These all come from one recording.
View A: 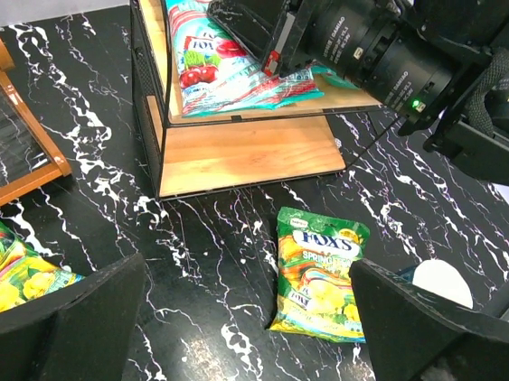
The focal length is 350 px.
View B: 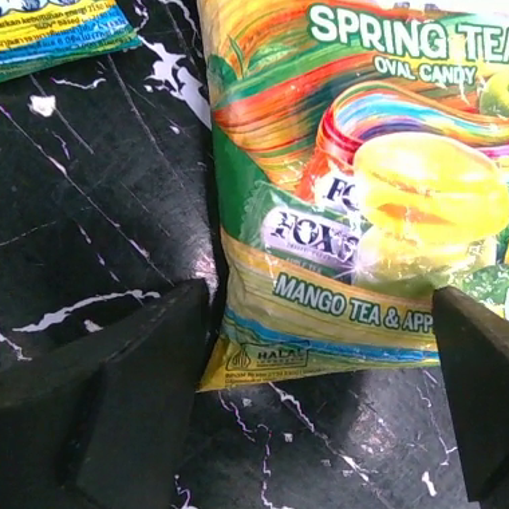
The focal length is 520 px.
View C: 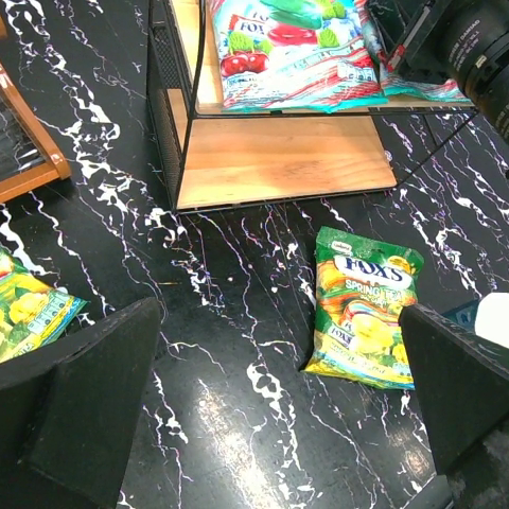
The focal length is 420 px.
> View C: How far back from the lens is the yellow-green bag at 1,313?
32.3 cm
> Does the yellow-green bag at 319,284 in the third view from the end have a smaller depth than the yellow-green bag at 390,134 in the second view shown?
No
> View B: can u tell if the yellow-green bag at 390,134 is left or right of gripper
Right
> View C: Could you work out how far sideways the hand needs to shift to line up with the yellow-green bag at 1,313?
22.5 cm left
